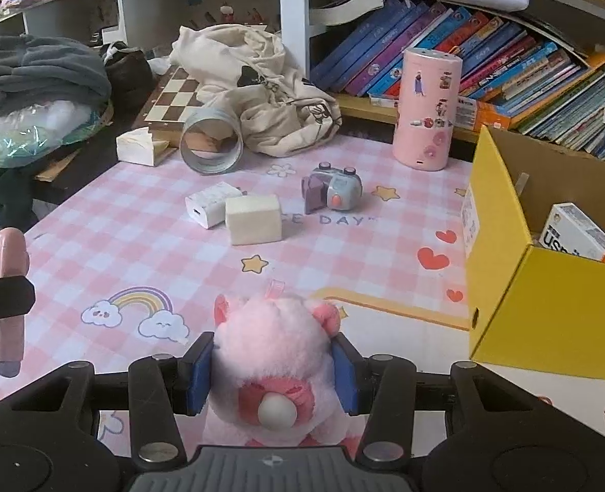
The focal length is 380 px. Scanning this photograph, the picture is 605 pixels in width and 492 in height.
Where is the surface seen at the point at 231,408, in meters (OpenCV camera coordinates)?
(-0.022, 0.053, 0.115)

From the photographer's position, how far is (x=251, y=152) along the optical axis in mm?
555

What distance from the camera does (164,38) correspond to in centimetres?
80.5

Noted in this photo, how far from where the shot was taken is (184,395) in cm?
9.0

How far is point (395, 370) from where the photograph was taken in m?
0.090

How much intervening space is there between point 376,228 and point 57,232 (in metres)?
0.379

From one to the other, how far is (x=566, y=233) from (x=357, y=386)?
0.387 metres

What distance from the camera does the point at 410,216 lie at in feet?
1.434

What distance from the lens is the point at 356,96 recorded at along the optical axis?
2.134ft

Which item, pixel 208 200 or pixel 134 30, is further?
pixel 134 30

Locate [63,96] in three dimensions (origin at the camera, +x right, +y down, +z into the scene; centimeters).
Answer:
(-36.4, -23.5, 47.8)

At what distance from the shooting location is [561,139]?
0.551 m

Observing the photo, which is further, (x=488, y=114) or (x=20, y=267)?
(x=488, y=114)

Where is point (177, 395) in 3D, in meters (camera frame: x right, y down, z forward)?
(-0.032, 0.039, 0.090)

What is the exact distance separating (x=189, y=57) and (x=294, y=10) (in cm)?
17.8

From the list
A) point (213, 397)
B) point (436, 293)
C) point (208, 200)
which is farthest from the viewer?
point (208, 200)

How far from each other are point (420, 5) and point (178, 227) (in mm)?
519

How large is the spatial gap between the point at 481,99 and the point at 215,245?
511 mm

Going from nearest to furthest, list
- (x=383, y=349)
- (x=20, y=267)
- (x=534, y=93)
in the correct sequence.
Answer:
(x=20, y=267) → (x=383, y=349) → (x=534, y=93)

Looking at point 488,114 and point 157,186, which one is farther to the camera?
point 488,114

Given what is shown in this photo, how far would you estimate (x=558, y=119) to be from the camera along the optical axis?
535 millimetres

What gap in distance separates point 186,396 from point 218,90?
0.517m

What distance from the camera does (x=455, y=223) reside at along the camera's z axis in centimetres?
43.0
